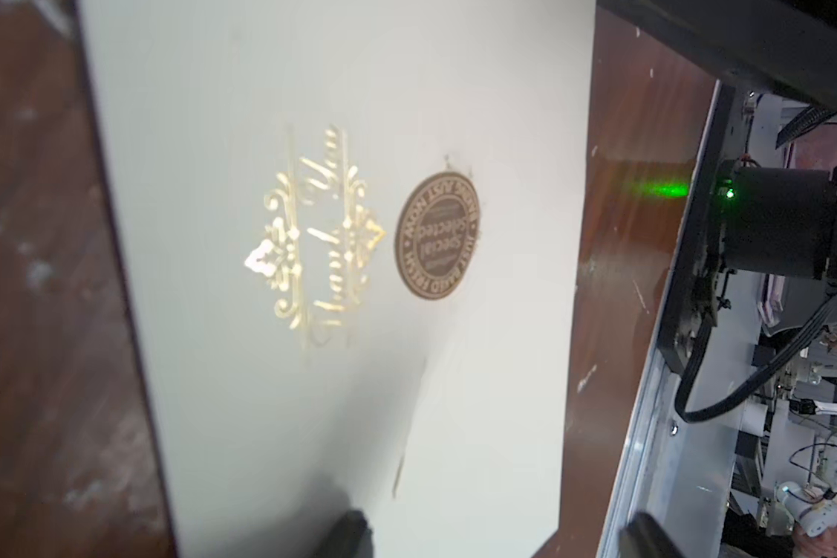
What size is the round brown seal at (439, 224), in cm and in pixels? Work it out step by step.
Physical size ≈ 2.6 cm
Opposite edges: (413, 294), (459, 173)
Size in pixels = √((459 − 413)² + (294 − 173)²) = 129 px
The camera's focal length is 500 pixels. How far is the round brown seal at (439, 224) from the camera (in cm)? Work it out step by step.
Distance = focal length × physical size / size in pixels = 500 × 2.6 / 129 = 10.1 cm
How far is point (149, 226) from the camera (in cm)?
6.1
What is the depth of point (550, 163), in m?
0.141
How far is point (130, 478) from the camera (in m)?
0.064
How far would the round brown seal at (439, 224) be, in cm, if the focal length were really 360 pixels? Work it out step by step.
Distance = focal length × physical size / size in pixels = 360 × 2.6 / 129 = 7.3 cm
